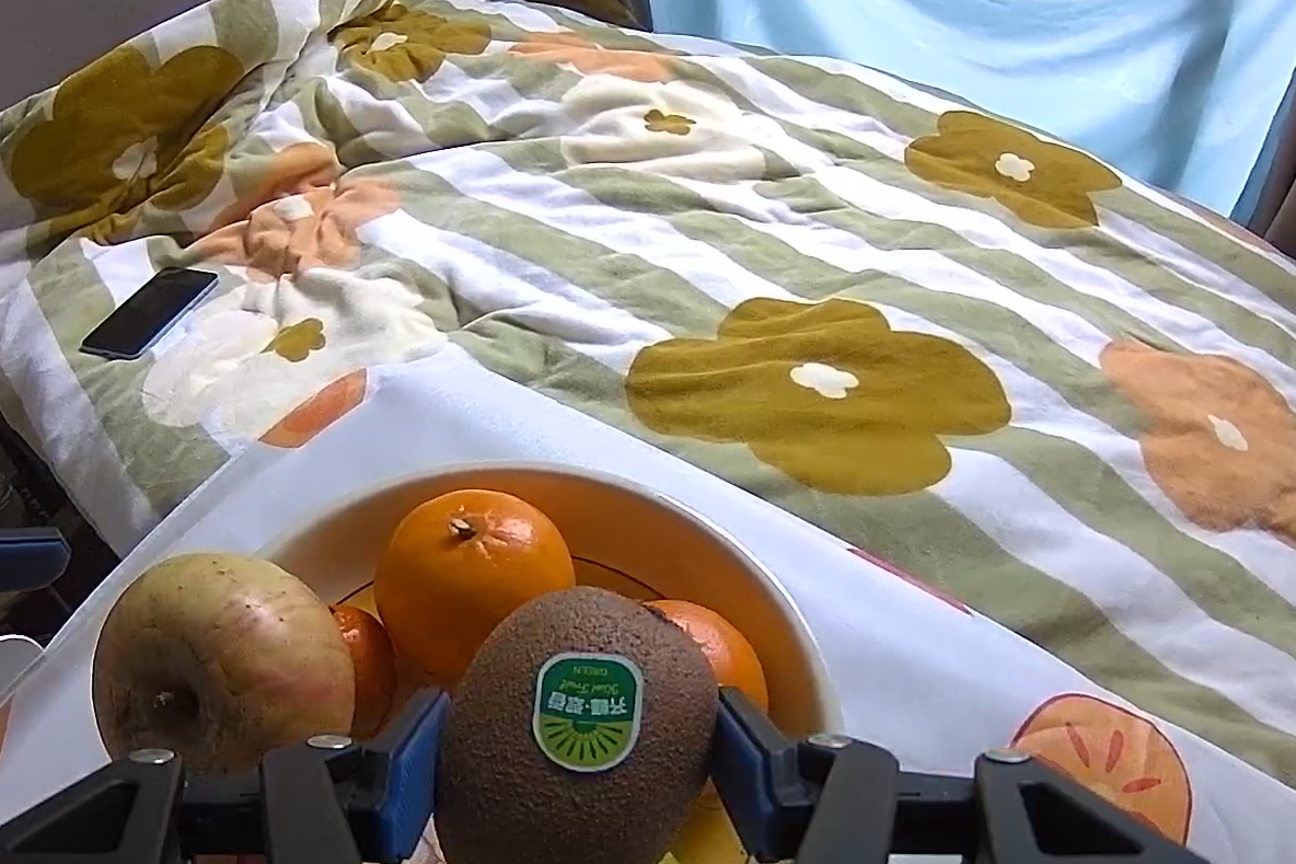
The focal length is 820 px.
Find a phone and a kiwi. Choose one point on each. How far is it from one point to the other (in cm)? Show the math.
Phone: pixel (152, 314), depth ≈ 71.1 cm
Kiwi: pixel (579, 769), depth ≈ 11.6 cm
Gap across the image ≈ 47.4 cm
Depth gap = 71.1 − 11.6 = 59.5 cm
Distance = √(gap across the image² + depth gap²) = √(47.4² + 59.5²) = 76.1 cm
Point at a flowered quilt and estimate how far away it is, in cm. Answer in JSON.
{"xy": [782, 276], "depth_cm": 73.3}
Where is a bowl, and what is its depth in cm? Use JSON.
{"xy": [803, 648], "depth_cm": 22.8}
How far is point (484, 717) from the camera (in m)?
0.123
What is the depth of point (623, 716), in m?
0.119
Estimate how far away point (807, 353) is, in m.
0.641
